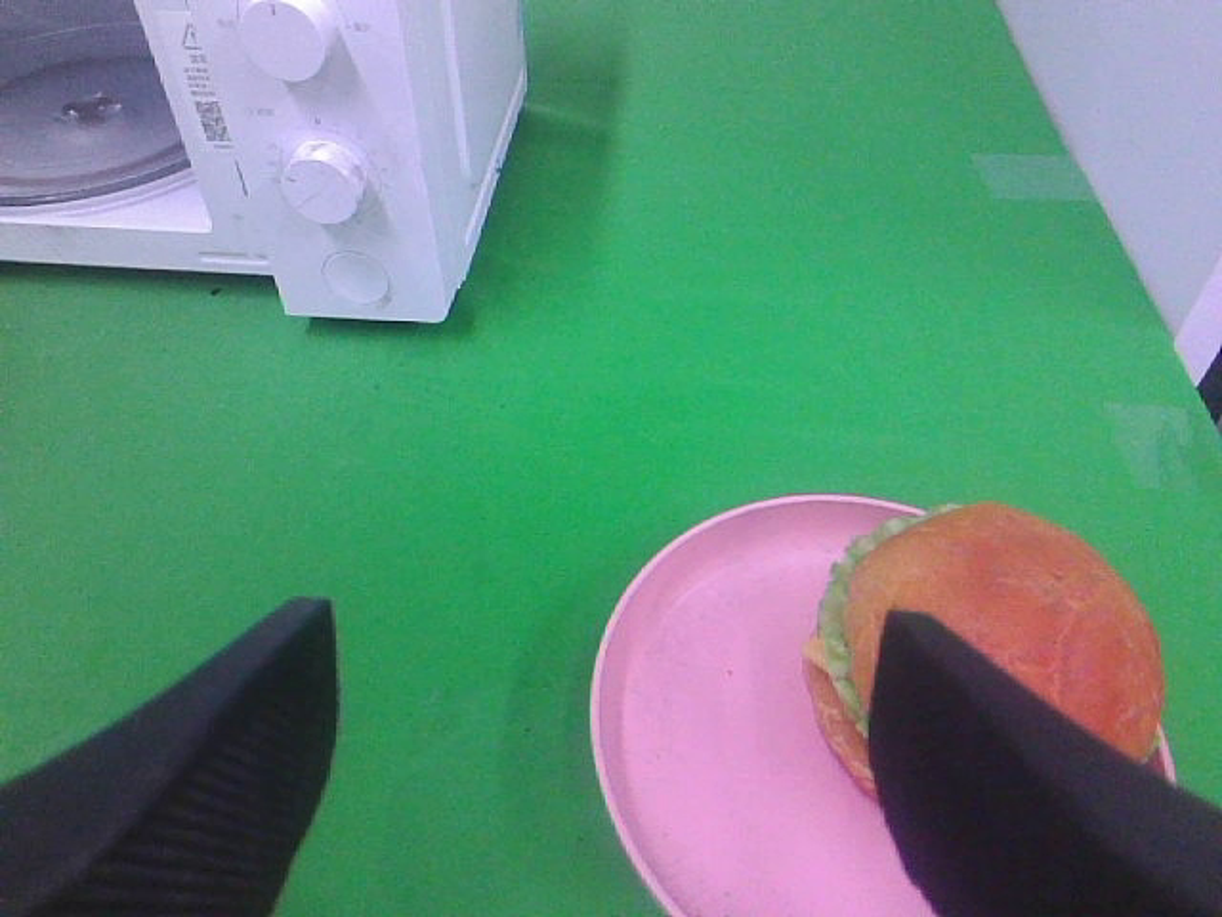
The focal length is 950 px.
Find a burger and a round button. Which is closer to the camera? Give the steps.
Burger: at (1007, 577), depth ≈ 28.3 cm
Round button: at (354, 276), depth ≈ 50.7 cm
Depths: 28.3 < 50.7
Closer to the camera: burger
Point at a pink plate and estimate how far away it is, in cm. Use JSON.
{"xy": [739, 816], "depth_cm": 34.1}
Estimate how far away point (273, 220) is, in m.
0.485
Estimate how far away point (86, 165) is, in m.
0.549
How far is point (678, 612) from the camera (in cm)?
39.9
